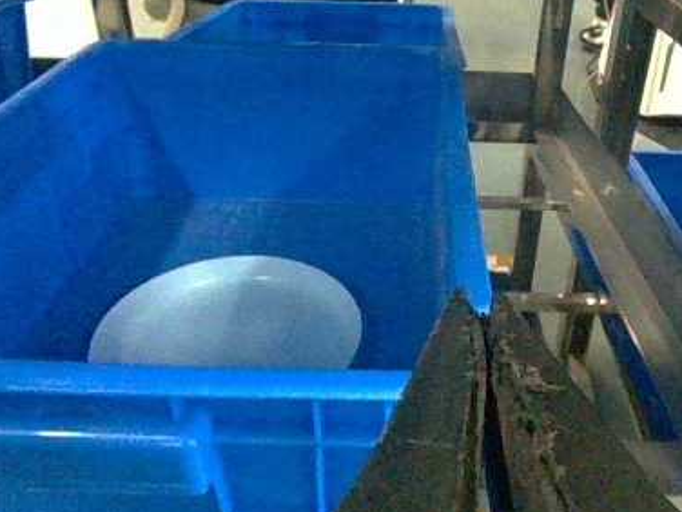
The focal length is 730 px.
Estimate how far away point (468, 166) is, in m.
0.433
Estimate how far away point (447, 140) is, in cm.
47.8
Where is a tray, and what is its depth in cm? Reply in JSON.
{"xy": [225, 313], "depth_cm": 56.5}
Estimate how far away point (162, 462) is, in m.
0.268
